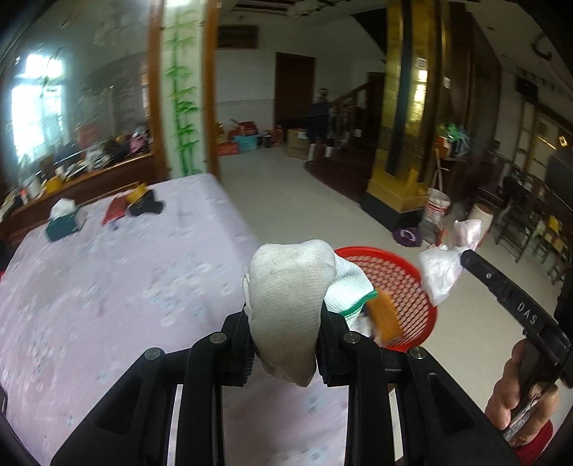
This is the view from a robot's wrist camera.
Question: Depth estimate for the point at (114, 139), please. I need it in m. Number only.
Answer: 0.73

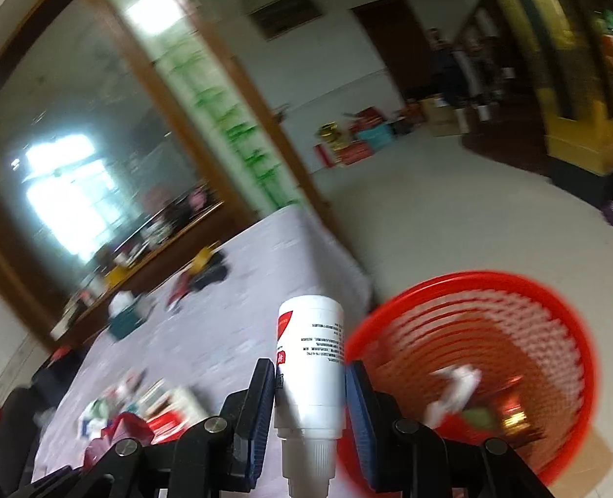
Question: Depth estimate for the point at (279, 469), please. I need it in m. Number only.
Answer: 0.20

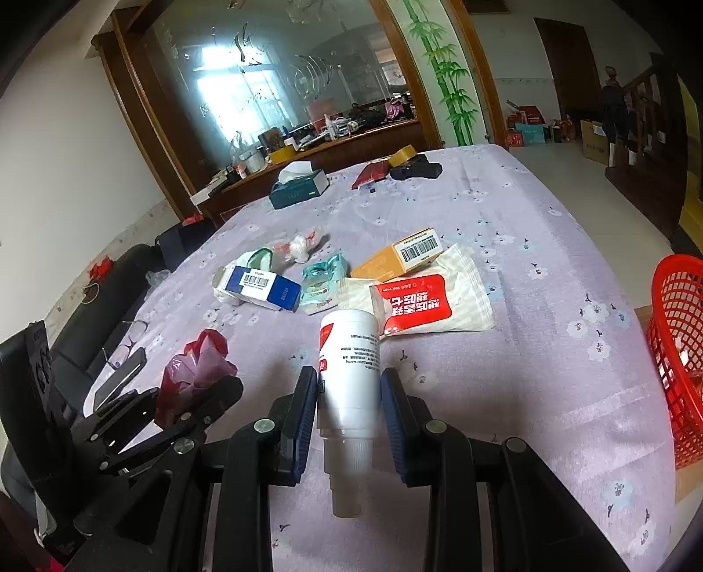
Question: Depth estimate for the point at (545, 284), please. I need it in m. Number only.
Answer: 0.20

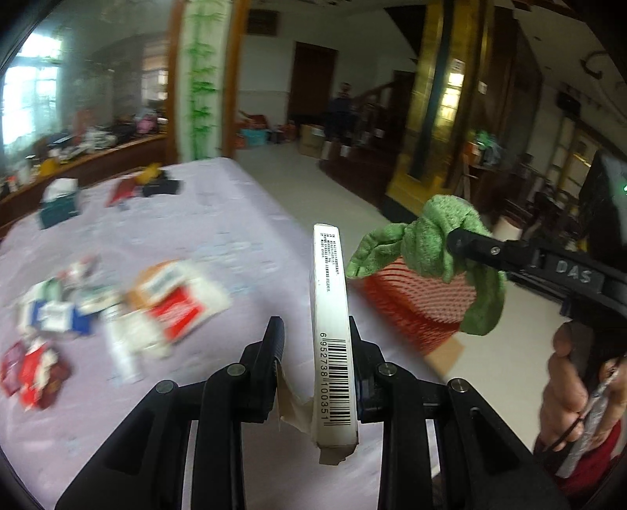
Question: Depth estimate for the point at (286, 365), please. I need it in m. Number only.
Answer: 0.22

